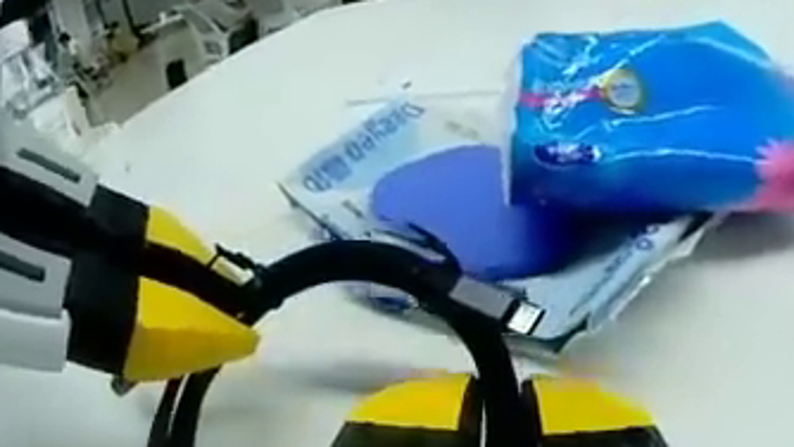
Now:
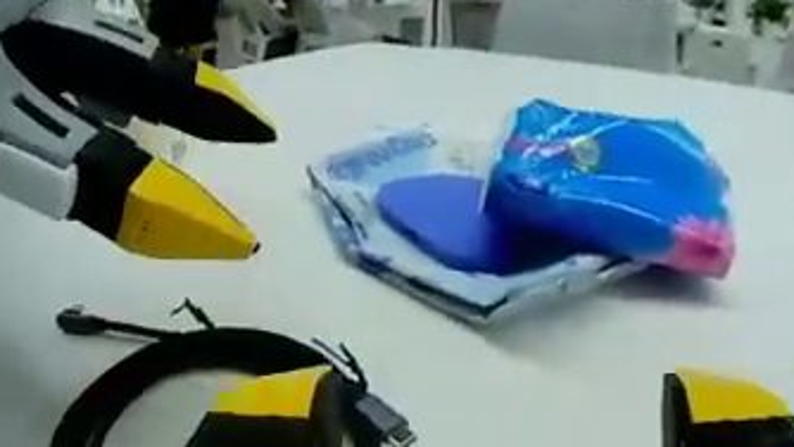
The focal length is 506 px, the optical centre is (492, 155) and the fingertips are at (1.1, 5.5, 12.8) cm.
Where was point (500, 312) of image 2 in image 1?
[576, 342]
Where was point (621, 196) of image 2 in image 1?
[683, 138]
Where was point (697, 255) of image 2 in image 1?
out of view
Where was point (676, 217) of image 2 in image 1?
[757, 149]
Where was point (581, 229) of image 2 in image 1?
[646, 196]
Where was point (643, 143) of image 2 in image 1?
[689, 61]
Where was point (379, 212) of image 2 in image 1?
[379, 223]
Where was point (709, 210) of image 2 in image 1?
out of view
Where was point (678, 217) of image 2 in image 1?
[760, 148]
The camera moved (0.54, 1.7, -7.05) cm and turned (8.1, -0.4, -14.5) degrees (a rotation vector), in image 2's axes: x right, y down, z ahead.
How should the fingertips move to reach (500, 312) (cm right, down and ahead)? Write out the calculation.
Same point in image 1: (576, 342)
Lens distortion: small
Without the rotation = (576, 342) rotated by (-8.1, 0.4, 14.5) degrees = (523, 445)
Disparity in y = 445 - 312 = 133 px
Pixels from centre = 445 - 155 = 290 px
Depth = (focal length * move down - pixels from centre * move ahead) / disparity = (506 * 1.7 - 290 * (-7.05)) / 133 = (860.2 - (-2044.5)) / 133 = 2904.7 / 133 = 21.8 cm
Right of the camera: about 0.3 cm
Down from the camera: about 7.0 cm
Offset = (right, down, depth) - fingertips = (0.3, 7.0, 21.8) - (1.1, 5.5, 12.8) = (-0.8, 1.5, 9.0) cm
Between the fingers? no
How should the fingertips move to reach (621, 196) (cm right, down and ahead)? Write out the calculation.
Same point in image 1: (683, 138)
Lens distortion: small
Without the rotation = (683, 138) rotated by (-8.1, 0.4, 14.5) degrees = (678, 259)
Disparity in y = 259 - 196 = 63 px
Pixels from centre = 259 - 155 = 104 px
Depth = (focal length * move down - pixels from centre * move ahead) / disparity = (506 * 1.7 - 104 * (-7.05)) / 63 = (860.2 - (-733.2)) / 63 = 1593.4 / 63 = 25.3 cm
Right of the camera: about 6.6 cm
Down from the camera: about 2.1 cm
Offset = (right, down, depth) - fingertips = (6.6, 2.1, 25.3) - (1.1, 5.5, 12.8) = (5.5, -3.4, 12.5) cm
Between the fingers? no
